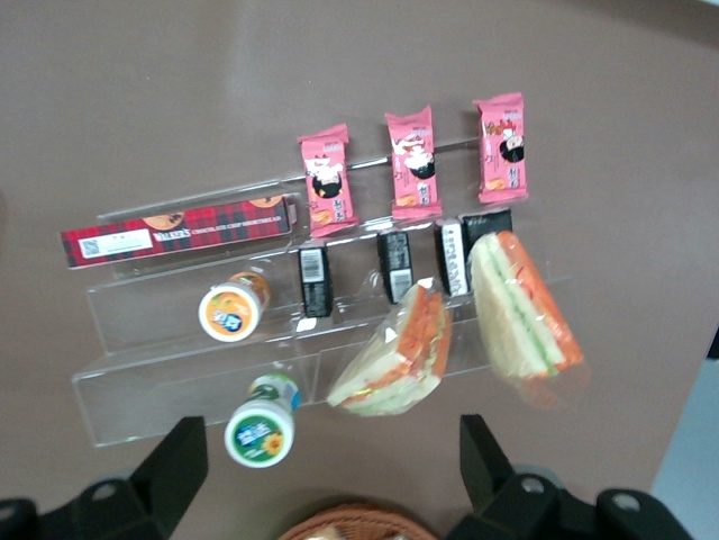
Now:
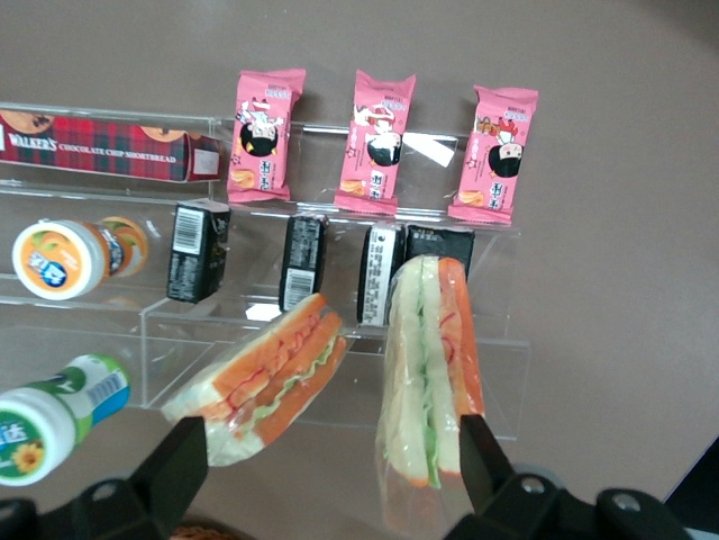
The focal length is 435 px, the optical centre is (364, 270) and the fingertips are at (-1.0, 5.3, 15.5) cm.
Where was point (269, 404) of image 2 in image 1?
[429, 357]
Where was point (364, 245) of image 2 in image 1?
[437, 240]
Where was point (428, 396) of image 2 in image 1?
[527, 323]
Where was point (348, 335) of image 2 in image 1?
[447, 307]
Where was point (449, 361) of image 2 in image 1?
[531, 298]
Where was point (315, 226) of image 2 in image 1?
[402, 236]
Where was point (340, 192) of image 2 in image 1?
[397, 207]
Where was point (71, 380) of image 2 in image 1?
[269, 392]
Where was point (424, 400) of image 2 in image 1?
[526, 326]
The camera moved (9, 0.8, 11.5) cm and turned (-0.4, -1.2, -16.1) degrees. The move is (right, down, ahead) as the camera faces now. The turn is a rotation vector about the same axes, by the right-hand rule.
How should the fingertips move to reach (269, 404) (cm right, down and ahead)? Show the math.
In image 1: (429, 357)
Lens distortion: small
Corrected for the turn = (429, 357) rotated by (0.4, 1.2, 16.1) degrees = (412, 370)
Parallax in x = 412 - 269 = 143 px
Pixels from centre = 412 - 364 = 48 px
Depth = (focal length * move right - pixels from centre * move ahead) / parallax = (435 * 9 - 48 * 11.5) / 143 = (3915 - 552) / 143 = 3363 / 143 = 23.5 cm
Right of the camera = (x - centre x) * depth / focal length = (269 - 364) * 23.5 / 435 = -5.1 cm
Down from the camera = (y - centre y) * depth / focal length = (404 - 270) * 23.5 / 435 = 7.2 cm
From the fingertips = (right, down, depth) - fingertips = (-5.1, 7.2, 23.5) - (-1.0, 5.3, 15.5) = (-4.1, 1.9, 8.0) cm
Between the fingers? no
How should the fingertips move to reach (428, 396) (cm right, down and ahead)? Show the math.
In image 1: (527, 323)
Lens distortion: small
Corrected for the turn = (527, 323) rotated by (0.4, 1.2, 16.1) degrees = (516, 365)
Parallax in x = 516 - 428 = 88 px
Pixels from centre = 516 - 364 = 152 px
Depth = (focal length * move right - pixels from centre * move ahead) / parallax = (435 * 9 - 152 * 11.5) / 88 = (3915 - 1748) / 88 = 2167 / 88 = 24.6 cm
Right of the camera = (x - centre x) * depth / focal length = (428 - 364) * 24.6 / 435 = 3.6 cm
Down from the camera = (y - centre y) * depth / focal length = (396 - 270) * 24.6 / 435 = 7.1 cm
From the fingertips = (right, down, depth) - fingertips = (3.6, 7.1, 24.6) - (-1.0, 5.3, 15.5) = (4.6, 1.8, 9.1) cm
Between the fingers? no
